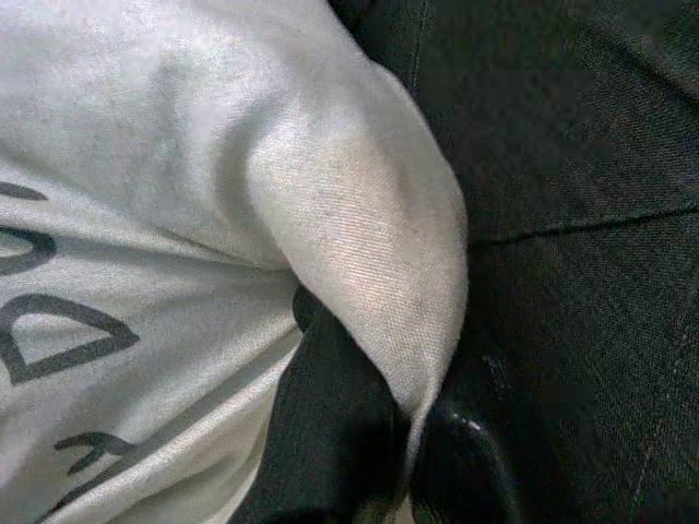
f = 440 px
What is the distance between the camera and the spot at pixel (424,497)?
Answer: 2.6 inches.
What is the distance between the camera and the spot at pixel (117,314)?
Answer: 3.5 inches.
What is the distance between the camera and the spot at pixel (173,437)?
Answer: 3.5 inches.
